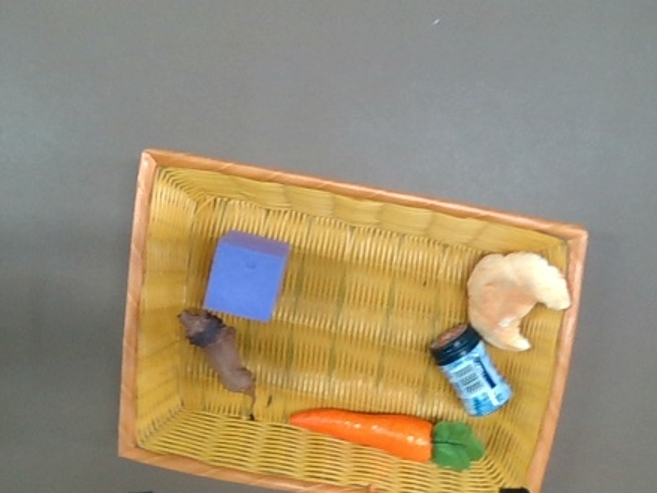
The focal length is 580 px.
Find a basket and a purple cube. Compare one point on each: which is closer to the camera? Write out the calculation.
Basket: pixel (383, 261), depth ~ 56.4 cm
Purple cube: pixel (247, 273), depth ~ 50.3 cm
Depths: 50.3 < 56.4
Closer: purple cube
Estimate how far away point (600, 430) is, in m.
0.592
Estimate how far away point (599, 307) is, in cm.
57.5
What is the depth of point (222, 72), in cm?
54.4
